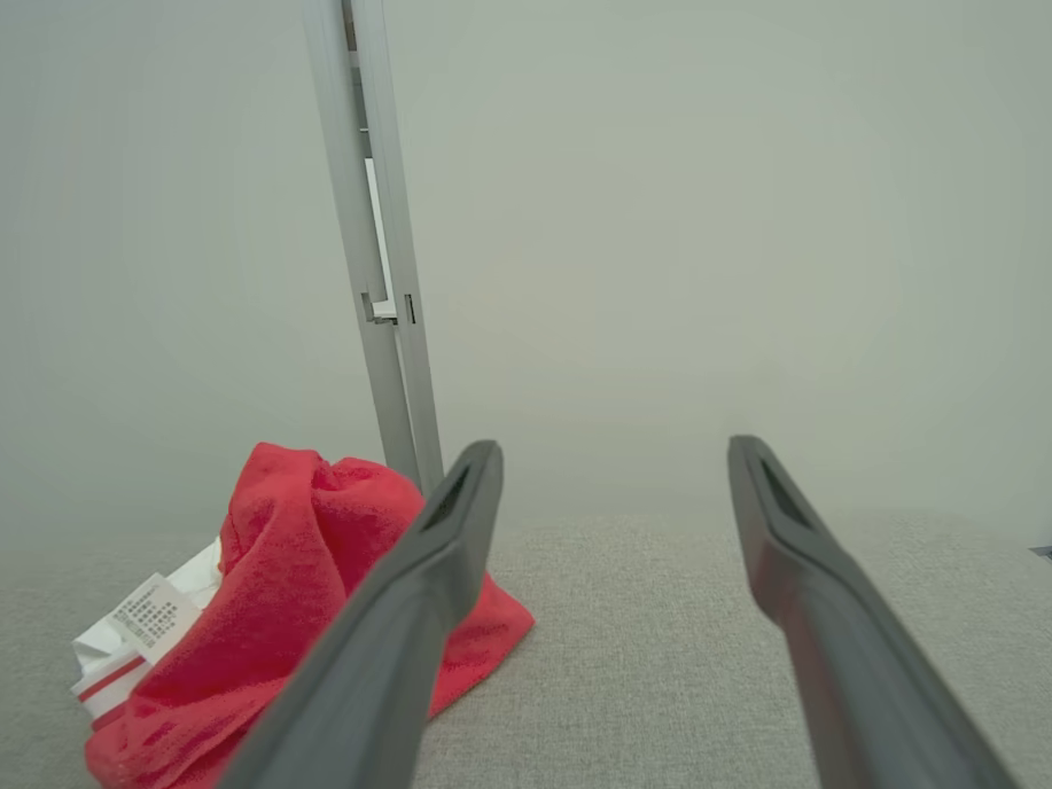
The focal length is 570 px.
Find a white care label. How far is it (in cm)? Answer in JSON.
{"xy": [154, 615], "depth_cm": 23.0}
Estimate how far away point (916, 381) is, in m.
0.738
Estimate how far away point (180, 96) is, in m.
0.586
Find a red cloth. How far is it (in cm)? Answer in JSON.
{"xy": [322, 514], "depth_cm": 24.4}
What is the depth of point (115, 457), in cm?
72.2
